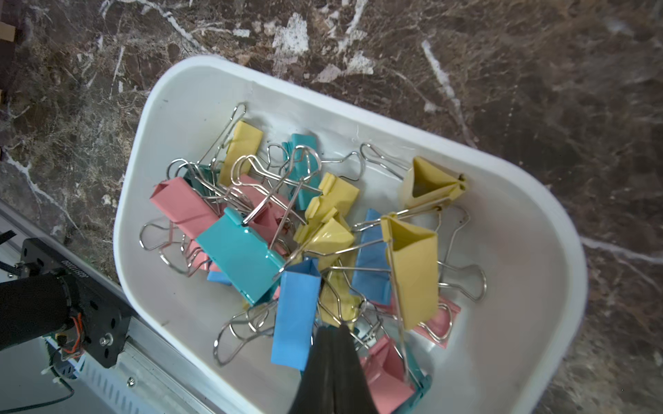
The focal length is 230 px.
Q1. Looking at the picture, is the storage box seen at (186,93) to the right or to the left of the fingertips?
A1. left

Q2. Which 3D move takes the storage box seen at (186,93) to the binder clips seen at (236,254), stated as camera left/right, up/down and forward/back distances? [millimeters] A rough figure will do. Count right and down and forward as positive.
A2. [43, 95, -24]

